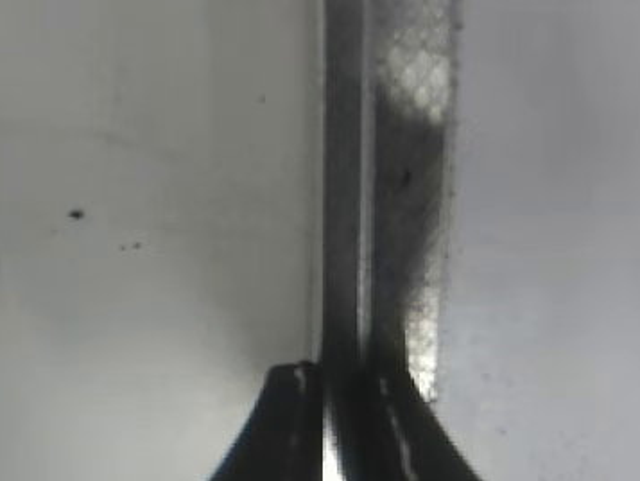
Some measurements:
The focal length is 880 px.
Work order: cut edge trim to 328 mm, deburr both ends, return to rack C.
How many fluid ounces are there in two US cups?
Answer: Two US cups contain 16 US fluid ounces.
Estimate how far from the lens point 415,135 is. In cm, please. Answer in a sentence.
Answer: It's 11.1 centimeters away.
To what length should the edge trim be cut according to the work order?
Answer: 328 mm
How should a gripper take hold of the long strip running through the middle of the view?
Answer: Line the fingers up with its long edges and close gently so it doesn't get bent or scratched.
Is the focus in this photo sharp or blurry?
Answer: Blurry
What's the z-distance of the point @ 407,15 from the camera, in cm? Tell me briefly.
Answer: 10.5 centimeters.
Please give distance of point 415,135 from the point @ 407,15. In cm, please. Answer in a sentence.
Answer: It comes to 1.5 centimeters.
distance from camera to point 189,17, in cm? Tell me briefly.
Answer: Approximately 10.4 centimeters.
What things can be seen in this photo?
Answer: A long grey metallic-looking strip, pale surfaces with dark specks on either side of it, and the dark tips of a gripper.
